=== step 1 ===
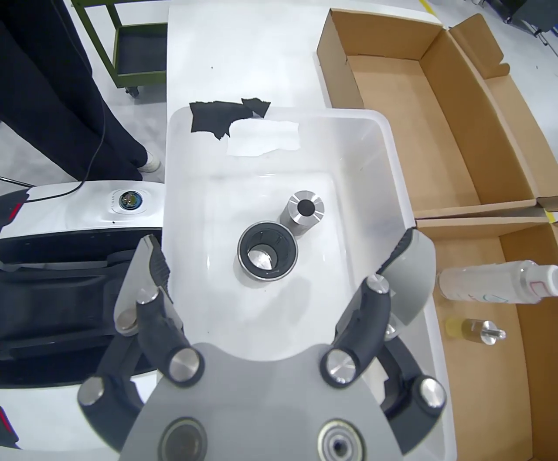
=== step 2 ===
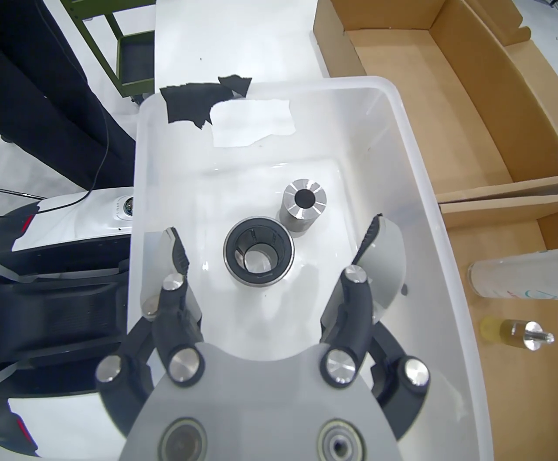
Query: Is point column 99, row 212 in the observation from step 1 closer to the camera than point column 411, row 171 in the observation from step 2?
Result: No
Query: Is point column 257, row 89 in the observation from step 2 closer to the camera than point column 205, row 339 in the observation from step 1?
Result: Yes
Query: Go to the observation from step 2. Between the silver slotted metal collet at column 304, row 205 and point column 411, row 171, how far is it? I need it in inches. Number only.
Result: 3.3
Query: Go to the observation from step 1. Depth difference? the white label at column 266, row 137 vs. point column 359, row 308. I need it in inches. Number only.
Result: 5.1
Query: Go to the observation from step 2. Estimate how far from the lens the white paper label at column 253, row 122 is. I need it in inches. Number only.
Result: 7.2
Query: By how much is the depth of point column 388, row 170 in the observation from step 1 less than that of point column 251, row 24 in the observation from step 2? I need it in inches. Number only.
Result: 5.3
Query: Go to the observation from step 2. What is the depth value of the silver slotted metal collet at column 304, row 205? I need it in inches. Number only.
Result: 7.2
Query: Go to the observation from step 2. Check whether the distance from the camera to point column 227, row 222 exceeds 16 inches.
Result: No
